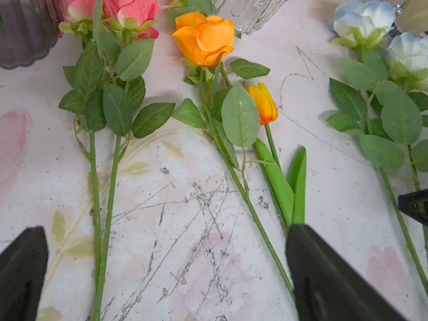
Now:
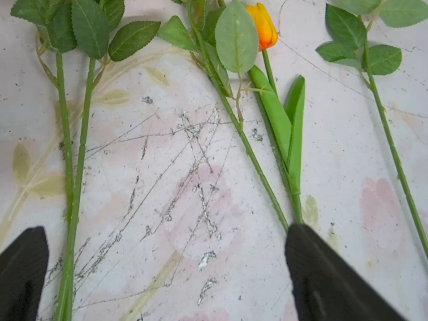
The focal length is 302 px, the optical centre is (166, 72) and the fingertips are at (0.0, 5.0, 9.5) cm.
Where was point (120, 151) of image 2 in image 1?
[140, 217]
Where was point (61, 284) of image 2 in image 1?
out of view
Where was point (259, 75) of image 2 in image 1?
[262, 147]
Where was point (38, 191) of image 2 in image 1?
[71, 253]
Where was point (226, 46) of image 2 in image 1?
[231, 123]
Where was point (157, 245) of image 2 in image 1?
[173, 307]
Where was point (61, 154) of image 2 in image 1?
[91, 219]
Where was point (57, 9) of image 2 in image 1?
[91, 96]
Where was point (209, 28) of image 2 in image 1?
[216, 107]
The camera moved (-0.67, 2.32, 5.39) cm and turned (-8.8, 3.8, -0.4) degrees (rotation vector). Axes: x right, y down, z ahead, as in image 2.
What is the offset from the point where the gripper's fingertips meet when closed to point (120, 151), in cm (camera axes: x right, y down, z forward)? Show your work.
Same point in image 1: (140, 217)
Lens distortion: small, but non-square pixels can throw off triangulation
Depth ≈ 24.7 cm
Right of the camera ≈ -3.7 cm
Down from the camera ≈ 6.0 cm
Offset = (right, down, depth) − fingertips = (-3.7, 6.0, 24.7) − (0.0, 5.0, 9.5) = (-3.7, 1.0, 15.2) cm
Between the fingers? no
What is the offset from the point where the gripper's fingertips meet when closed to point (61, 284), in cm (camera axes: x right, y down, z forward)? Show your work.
Same point in image 1: out of view, so can't triangulate
Depth ≈ 20.3 cm
Right of the camera ≈ -7.0 cm
Down from the camera ≈ 13.4 cm
Offset = (right, down, depth) − fingertips = (-7.0, 13.4, 20.3) − (0.0, 5.0, 9.5) = (-7.0, 8.4, 10.8) cm
Between the fingers? no
